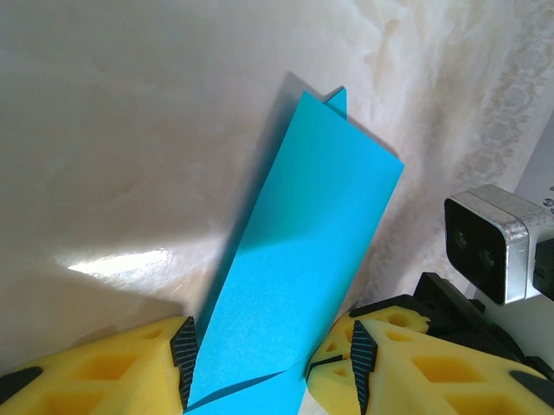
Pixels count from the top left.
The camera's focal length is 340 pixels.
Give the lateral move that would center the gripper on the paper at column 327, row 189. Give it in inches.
0.7 inches to the right.
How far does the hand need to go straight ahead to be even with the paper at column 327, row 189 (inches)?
Around 1.5 inches.
